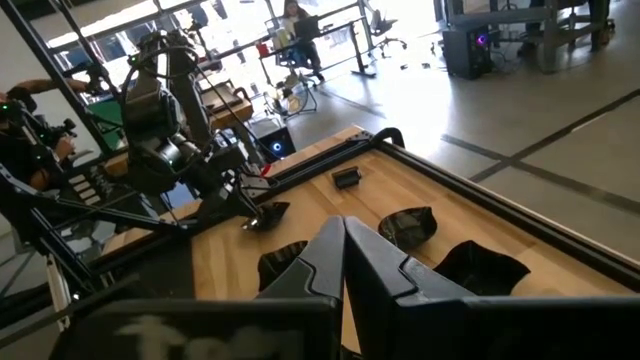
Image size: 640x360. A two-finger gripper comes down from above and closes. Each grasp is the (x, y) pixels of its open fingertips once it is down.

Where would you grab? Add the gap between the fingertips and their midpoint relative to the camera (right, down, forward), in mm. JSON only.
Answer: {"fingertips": [[388, 242], [438, 219]], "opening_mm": 90, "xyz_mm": [152, 84, 521]}

